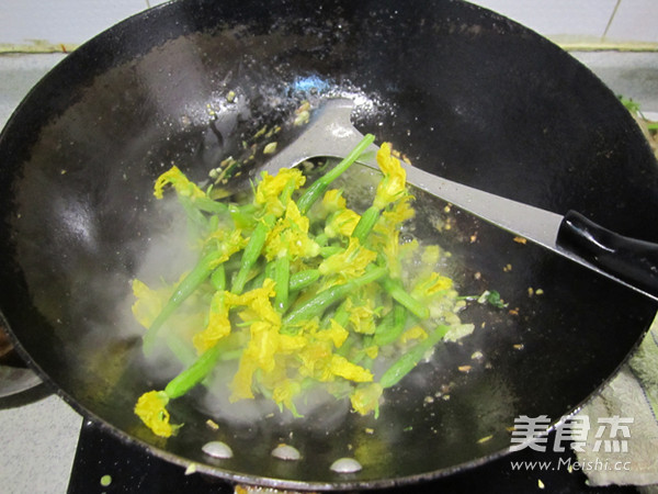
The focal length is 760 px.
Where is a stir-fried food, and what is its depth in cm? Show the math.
Location: (297, 293)
Opposite edges: (139, 323), (435, 264)
Size in pixels = √((435 - 139)² + (323 - 264)²) = 302 px
Physical size ≈ 17.5 cm
Depth = focal length · physical size / size in pixels = 760 · 17.5 / 302 = 44.0 cm
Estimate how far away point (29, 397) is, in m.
0.503
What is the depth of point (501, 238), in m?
0.477
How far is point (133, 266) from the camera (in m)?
0.458
